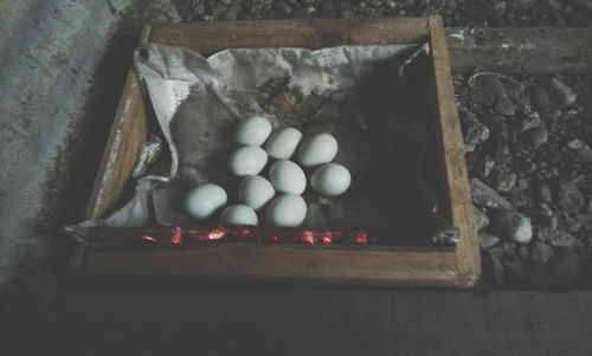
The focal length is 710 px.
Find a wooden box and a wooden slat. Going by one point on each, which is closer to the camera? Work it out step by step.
Wooden box: at (291, 254), depth ≈ 83.3 cm
Wooden slat: at (290, 32), depth ≈ 101.8 cm
Depths: 83.3 < 101.8
Closer: wooden box
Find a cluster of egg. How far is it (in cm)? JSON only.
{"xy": [278, 176], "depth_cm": 96.0}
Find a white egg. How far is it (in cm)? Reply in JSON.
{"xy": [205, 200], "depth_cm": 95.4}
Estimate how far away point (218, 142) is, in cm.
106.2
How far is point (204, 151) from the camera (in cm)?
105.7
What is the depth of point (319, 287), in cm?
85.6
